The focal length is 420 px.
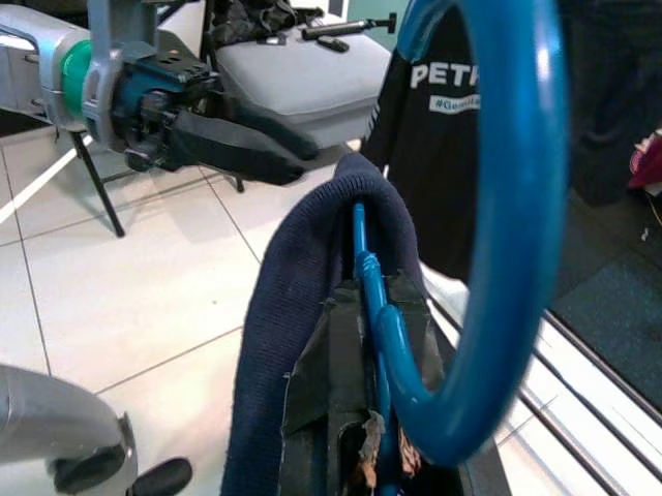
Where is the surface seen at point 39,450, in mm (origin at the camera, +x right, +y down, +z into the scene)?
(-321, 227, 460)

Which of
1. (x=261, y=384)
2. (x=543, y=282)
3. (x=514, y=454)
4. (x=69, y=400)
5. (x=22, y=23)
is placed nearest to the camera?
(x=543, y=282)

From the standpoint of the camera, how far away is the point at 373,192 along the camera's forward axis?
11.4 cm

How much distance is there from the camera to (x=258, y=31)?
1201mm

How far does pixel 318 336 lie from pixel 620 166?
2.406ft

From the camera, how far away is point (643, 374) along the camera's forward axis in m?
0.99

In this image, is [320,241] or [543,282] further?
[320,241]

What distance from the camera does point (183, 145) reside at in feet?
0.72

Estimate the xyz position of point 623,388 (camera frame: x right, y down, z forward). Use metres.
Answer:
(0.677, 0.335, 0.968)

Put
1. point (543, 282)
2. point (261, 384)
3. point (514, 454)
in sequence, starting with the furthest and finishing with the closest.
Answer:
1. point (514, 454)
2. point (261, 384)
3. point (543, 282)

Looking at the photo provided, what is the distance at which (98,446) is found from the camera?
0.53 metres

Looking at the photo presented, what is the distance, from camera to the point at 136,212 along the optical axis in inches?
47.35

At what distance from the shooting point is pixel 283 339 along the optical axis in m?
0.11

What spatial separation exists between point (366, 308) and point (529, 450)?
3.266 feet

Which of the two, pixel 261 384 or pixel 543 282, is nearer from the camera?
pixel 543 282

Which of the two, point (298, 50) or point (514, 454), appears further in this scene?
point (298, 50)

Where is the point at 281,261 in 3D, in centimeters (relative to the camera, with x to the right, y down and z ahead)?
(-1.3, 0.5, 10.9)

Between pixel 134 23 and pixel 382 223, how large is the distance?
20.0 centimetres

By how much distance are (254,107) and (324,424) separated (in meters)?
0.23

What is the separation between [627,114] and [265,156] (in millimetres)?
600

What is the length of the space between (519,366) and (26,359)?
1.13m

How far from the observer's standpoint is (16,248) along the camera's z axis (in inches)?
42.34

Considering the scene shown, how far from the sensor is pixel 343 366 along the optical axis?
0.220ft
